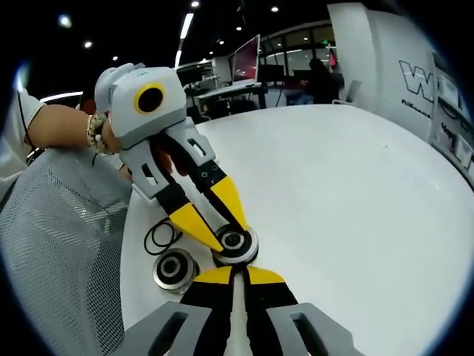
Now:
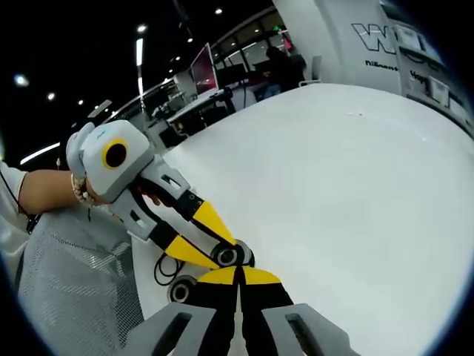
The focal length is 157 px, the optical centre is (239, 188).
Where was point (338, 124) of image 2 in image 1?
[364, 148]
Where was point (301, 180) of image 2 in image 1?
[321, 188]
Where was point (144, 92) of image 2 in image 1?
[180, 66]
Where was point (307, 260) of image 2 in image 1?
[312, 267]
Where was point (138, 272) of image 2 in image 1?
[127, 235]
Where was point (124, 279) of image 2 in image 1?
[110, 238]
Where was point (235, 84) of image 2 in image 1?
[271, 84]
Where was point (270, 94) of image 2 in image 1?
[302, 102]
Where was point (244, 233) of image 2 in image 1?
[253, 223]
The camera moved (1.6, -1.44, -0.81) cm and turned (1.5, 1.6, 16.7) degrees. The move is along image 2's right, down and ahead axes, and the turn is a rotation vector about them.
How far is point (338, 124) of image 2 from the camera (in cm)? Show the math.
In image 1: (364, 148)
Lens distortion: too large to triangulate
Depth ≈ 28.3 cm
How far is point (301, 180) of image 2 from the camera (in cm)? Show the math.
In image 1: (321, 188)
Lens distortion: too large to triangulate
Depth ≈ 20.0 cm
